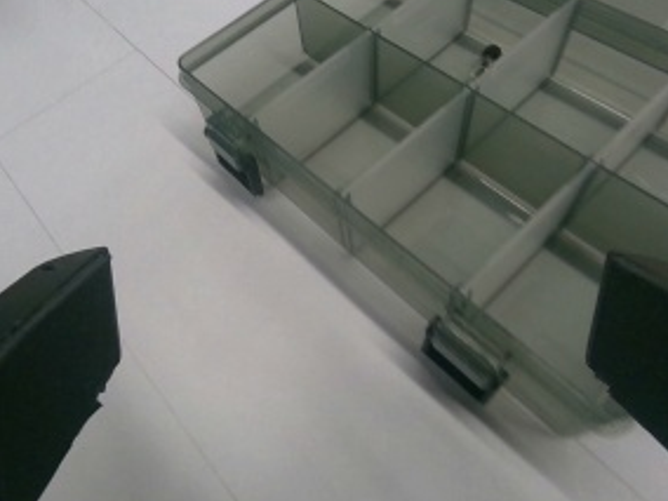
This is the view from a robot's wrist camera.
- Camera distance of point [506, 363] in cm?
- I'd estimate 14.3 cm.
- I need to know which of point [201, 170] and the latches at [462, 358] is farther from the camera.
- It would be point [201, 170].
- Roughly how far is point [292, 229] from the latches at [462, 358] in the actual scene in cm?
- 8.8 cm
- Please report the distance between the lens and point [363, 330]. Answer in cm.
- About 18.8 cm from the camera.
